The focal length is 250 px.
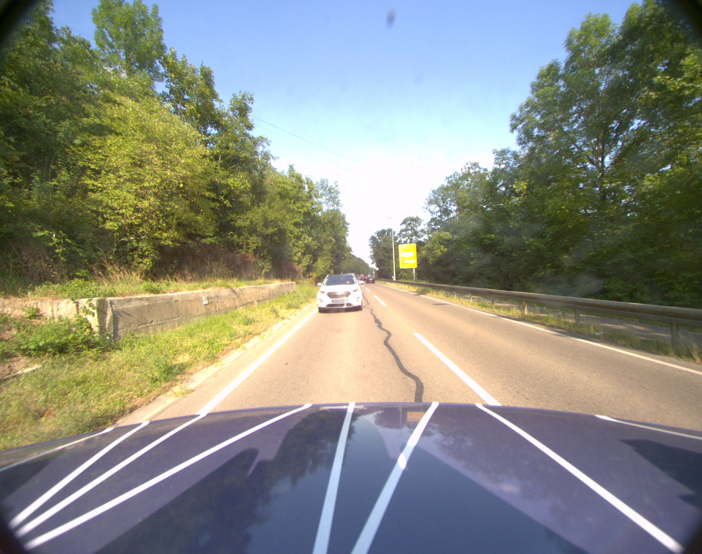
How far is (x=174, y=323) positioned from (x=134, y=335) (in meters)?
1.17

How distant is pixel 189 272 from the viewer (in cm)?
1102

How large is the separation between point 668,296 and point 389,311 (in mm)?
9711

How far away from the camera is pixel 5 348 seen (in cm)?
354

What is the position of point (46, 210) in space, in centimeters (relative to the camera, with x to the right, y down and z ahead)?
(-929, -210, 748)

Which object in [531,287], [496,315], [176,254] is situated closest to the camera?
[496,315]

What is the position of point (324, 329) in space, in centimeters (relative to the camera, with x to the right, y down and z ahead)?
(-90, 158, 780)

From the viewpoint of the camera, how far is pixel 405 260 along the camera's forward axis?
1407 inches

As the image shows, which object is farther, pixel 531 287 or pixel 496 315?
pixel 531 287

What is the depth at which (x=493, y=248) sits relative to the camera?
693 inches

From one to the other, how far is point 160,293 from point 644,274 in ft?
50.1

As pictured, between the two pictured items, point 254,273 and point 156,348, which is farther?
point 254,273

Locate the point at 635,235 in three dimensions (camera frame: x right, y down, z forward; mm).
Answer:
(10059, -1574, 8746)

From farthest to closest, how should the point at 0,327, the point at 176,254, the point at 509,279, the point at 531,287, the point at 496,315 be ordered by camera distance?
the point at 509,279, the point at 531,287, the point at 176,254, the point at 496,315, the point at 0,327

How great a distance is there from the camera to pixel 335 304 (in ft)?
32.3

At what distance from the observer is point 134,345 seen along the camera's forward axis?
5.33 meters

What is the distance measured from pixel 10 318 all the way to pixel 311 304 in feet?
37.6

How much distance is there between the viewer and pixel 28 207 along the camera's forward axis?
756cm

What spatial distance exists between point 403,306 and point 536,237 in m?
7.63

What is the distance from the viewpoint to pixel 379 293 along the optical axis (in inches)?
853

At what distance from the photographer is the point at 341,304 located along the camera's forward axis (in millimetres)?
9796

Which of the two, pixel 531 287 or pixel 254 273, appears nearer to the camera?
pixel 531 287

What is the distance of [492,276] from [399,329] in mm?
12090
